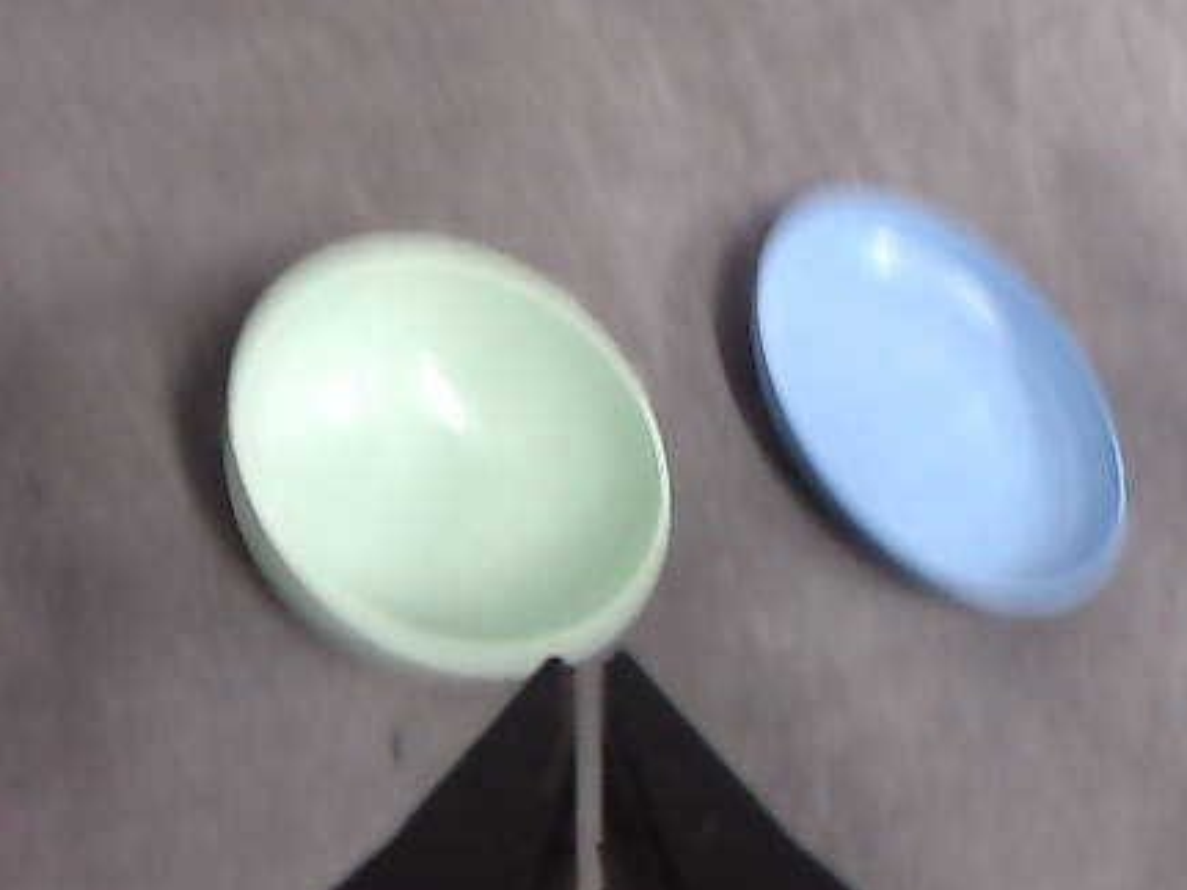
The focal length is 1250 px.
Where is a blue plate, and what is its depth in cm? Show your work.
Position in the image: (946, 392)
Opposite edges: (766, 235), (1109, 578)
Size in the image = sqrt((1109 - 766)^2 + (578 - 235)^2) = 485 px
Real size ≈ 20.6 cm
Depth = focal length * real size / size in the image = 1250 * 20.6 / 485 = 53.1 cm
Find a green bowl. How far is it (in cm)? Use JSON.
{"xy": [447, 447], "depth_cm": 40.7}
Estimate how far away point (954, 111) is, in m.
0.705
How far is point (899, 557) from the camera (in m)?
0.485
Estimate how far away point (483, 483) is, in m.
0.405
